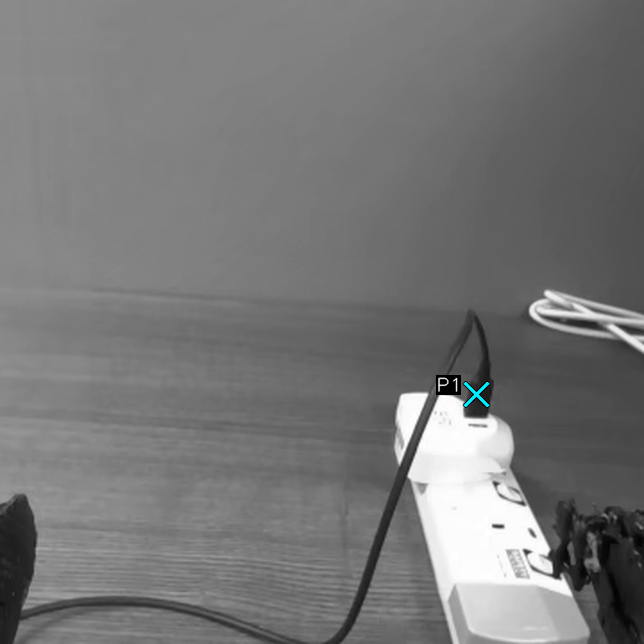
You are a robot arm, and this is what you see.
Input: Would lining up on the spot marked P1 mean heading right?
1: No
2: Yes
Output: 2
